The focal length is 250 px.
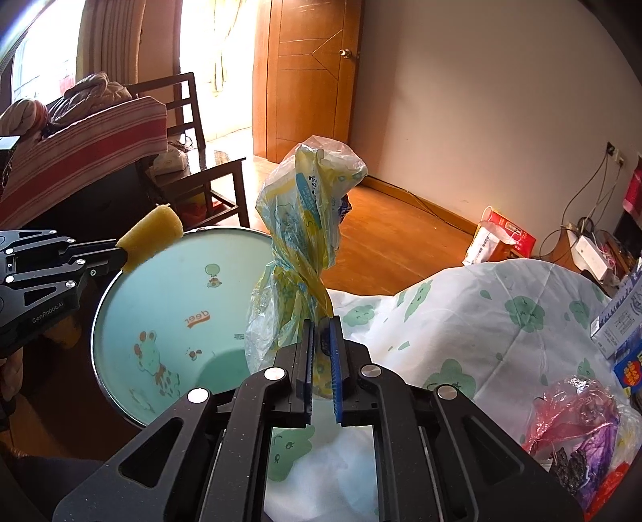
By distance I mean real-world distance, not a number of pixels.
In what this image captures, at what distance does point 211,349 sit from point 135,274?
195 mm

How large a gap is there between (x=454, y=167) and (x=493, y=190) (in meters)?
0.297

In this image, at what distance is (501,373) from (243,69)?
12.008 feet

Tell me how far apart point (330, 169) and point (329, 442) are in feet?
0.543

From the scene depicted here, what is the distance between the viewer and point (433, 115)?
1205 millimetres

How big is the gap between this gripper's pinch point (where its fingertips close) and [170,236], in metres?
0.119

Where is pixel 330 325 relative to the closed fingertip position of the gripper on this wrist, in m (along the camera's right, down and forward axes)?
(0.004, -0.009, -0.021)

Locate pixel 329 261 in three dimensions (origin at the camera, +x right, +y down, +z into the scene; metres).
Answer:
(0.006, -0.001, 0.119)

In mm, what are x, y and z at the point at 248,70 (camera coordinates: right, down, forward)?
(-902, -2505, 2410)

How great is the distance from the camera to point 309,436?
5.76 inches

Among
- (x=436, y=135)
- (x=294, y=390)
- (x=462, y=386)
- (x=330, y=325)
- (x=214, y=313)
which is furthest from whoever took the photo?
(x=436, y=135)

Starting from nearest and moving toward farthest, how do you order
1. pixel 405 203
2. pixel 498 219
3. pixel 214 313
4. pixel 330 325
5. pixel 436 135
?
pixel 330 325 < pixel 214 313 < pixel 498 219 < pixel 436 135 < pixel 405 203

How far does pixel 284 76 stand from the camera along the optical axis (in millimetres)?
1493

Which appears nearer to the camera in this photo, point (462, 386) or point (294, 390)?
point (294, 390)

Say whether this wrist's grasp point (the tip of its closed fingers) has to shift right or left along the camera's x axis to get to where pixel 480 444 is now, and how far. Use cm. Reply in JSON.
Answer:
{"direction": "right", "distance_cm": 4.3}

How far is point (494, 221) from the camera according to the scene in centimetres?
111.5

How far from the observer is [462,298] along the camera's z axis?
0.199m

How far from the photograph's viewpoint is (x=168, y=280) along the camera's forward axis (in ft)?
0.848

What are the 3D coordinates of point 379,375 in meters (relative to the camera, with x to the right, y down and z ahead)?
(0.020, 0.036, 0.073)

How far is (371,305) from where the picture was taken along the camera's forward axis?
0.481 meters

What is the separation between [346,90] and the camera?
4.340 ft

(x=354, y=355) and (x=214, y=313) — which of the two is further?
(x=214, y=313)

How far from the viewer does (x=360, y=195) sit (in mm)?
1657

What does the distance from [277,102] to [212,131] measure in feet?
5.425

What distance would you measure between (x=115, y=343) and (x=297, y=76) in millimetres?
1922

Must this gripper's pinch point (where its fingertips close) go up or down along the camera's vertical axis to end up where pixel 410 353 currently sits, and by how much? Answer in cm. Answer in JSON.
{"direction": "down", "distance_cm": 3.4}

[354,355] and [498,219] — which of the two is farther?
[498,219]
